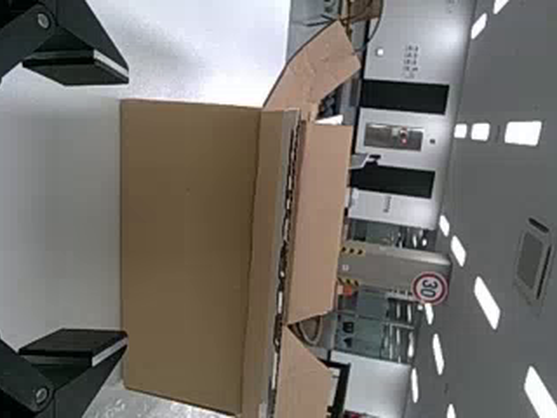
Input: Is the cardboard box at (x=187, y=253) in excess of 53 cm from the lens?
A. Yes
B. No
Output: B
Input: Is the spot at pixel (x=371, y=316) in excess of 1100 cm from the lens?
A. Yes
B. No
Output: B
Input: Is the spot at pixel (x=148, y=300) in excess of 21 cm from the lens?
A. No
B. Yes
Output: B
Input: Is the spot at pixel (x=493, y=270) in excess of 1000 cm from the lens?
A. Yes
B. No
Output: B
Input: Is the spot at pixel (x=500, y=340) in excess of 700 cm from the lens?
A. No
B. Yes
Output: A
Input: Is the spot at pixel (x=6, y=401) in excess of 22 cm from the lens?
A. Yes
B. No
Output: B
